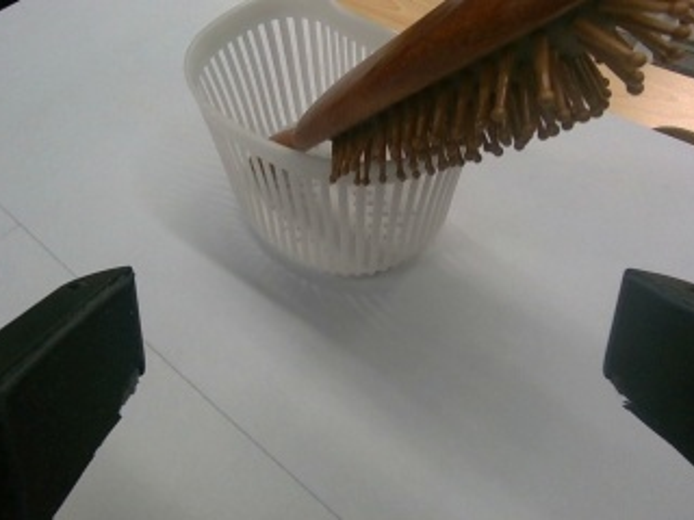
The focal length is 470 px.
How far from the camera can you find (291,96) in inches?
10.99

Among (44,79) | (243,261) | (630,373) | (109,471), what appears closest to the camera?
(630,373)

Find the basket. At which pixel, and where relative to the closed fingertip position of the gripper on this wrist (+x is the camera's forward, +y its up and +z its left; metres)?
(337, 204), offset (0.089, 0.030, 0.009)

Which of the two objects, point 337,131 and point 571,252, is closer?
point 337,131

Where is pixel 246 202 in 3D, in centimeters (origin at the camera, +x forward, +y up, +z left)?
(24.8, 3.0, 5.4)

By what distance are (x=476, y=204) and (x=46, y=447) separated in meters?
0.259

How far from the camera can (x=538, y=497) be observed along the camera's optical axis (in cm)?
19.9

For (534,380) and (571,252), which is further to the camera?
(571,252)

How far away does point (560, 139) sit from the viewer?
311mm

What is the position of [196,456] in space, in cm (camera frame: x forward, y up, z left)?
(21.0, -8.9, 6.8)

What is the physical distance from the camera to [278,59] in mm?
263

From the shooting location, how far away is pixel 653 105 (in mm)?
348

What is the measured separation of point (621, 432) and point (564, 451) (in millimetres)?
28

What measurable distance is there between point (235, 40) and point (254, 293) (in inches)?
5.29

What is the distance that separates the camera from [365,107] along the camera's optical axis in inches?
5.63

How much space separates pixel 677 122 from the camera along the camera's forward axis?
1.111 feet

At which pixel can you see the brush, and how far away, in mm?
(476, 74), 121 mm

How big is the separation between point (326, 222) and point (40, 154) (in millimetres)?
235

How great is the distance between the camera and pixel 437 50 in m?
0.114
